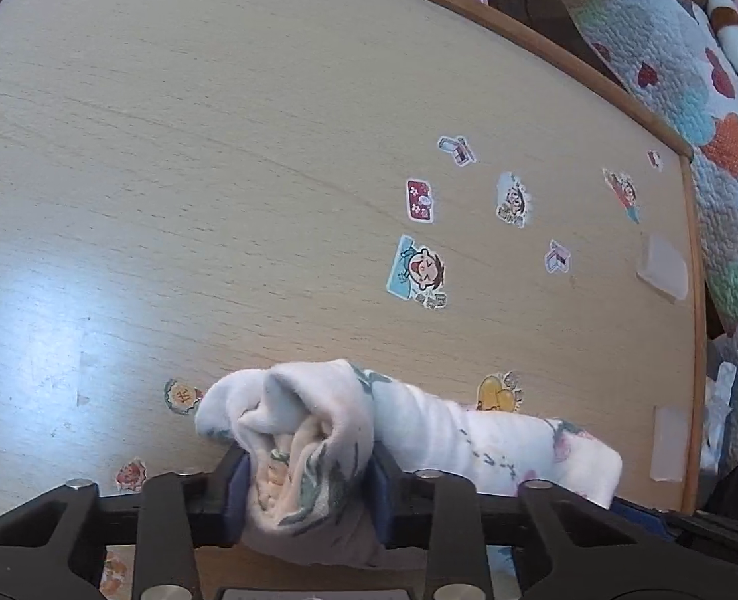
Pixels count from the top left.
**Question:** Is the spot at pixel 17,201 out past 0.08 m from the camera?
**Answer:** Yes.

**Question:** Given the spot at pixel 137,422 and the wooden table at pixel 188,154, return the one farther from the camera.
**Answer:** The wooden table at pixel 188,154.

